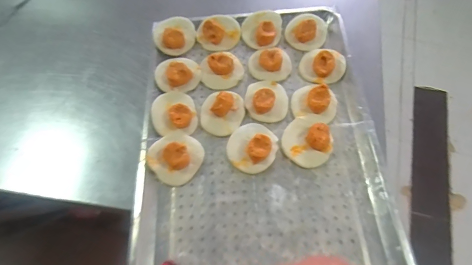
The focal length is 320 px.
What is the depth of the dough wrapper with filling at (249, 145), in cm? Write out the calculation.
Opposite edges: (226, 148), (278, 148)
True size ≈ 8.5 cm
Size in the image = 278 - 226 = 52 px
Depth = focal length · true size / size in the image = 320 · 8.5 / 52 = 52.3 cm
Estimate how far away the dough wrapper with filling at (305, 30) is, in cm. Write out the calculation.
Opposite edges: (284, 32), (327, 32)
True size ≈ 8.4 cm
Size in the image = 327 - 284 = 43 px
Depth = focal length · true size / size in the image = 320 · 8.4 / 43 = 62.5 cm
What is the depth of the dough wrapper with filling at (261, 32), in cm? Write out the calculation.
Opposite edges: (241, 30), (281, 30)
True size ≈ 8.1 cm
Size in the image = 281 - 241 = 40 px
Depth = focal length · true size / size in the image = 320 · 8.1 / 40 = 64.8 cm
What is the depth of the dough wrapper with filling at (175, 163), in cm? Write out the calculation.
Opposite edges: (145, 159), (203, 159)
True size ≈ 9.3 cm
Size in the image = 203 - 145 = 58 px
Depth = focal length · true size / size in the image = 320 · 9.3 / 58 = 51.3 cm
